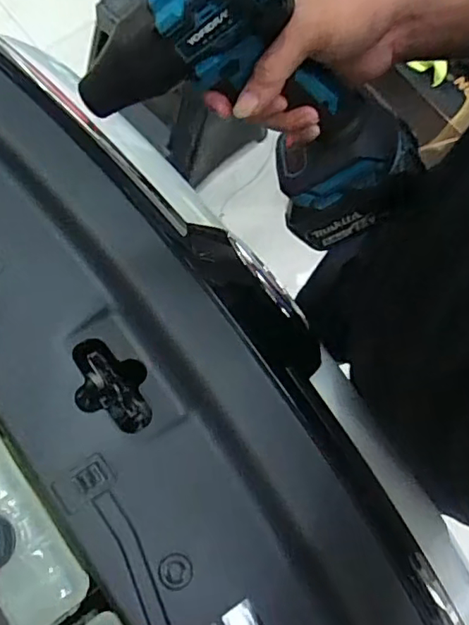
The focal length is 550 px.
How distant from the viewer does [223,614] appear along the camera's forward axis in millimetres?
483

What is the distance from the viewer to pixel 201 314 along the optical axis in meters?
0.578

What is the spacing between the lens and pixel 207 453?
0.539 m

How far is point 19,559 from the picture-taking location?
1.680 ft

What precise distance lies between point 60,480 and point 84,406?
0.248ft

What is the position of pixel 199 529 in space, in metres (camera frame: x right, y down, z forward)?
(-0.035, 0.208, 0.511)

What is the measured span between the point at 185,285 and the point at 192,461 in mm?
185

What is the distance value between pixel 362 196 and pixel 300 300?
437 mm

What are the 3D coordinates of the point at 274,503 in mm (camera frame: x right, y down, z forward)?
(38, 188, 531)

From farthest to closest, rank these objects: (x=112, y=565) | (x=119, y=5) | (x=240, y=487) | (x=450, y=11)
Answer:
(x=119, y=5)
(x=240, y=487)
(x=112, y=565)
(x=450, y=11)

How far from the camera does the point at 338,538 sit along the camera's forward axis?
1.706ft

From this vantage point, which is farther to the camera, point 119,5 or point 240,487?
point 119,5

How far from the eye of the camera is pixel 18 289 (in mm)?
566

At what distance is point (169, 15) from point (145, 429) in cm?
36.1

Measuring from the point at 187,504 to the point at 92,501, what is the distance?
0.091m

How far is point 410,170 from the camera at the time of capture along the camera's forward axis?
0.440 m

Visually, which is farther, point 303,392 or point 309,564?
point 303,392

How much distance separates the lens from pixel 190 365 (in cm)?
56.5

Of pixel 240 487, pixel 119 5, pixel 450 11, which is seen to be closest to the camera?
pixel 450 11

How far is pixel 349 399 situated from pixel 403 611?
0.741 feet

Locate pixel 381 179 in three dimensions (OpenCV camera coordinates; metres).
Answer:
(0.111, -0.101, 0.437)

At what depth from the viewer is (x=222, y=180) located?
152.3 centimetres
